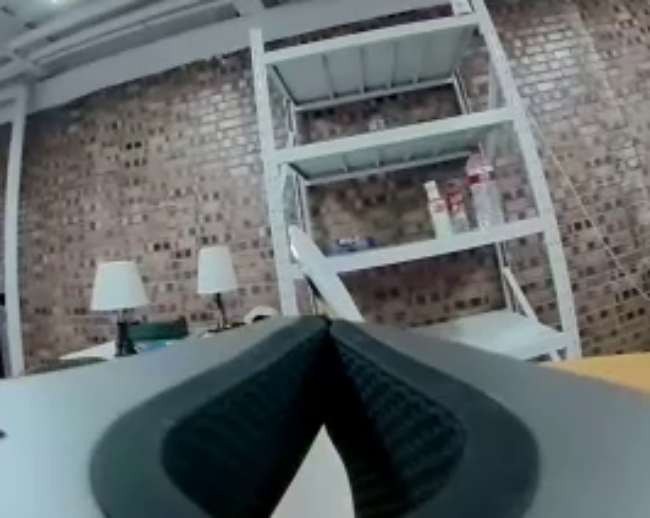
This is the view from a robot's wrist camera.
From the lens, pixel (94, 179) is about 215 centimeters away.
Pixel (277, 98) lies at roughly 192 centimeters from the camera.
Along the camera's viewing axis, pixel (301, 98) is 177 centimeters out.
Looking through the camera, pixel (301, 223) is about 187 centimeters away.
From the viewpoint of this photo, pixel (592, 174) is 167 centimeters away.
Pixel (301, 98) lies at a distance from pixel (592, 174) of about 161 centimeters.
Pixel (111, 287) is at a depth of 128 centimeters.
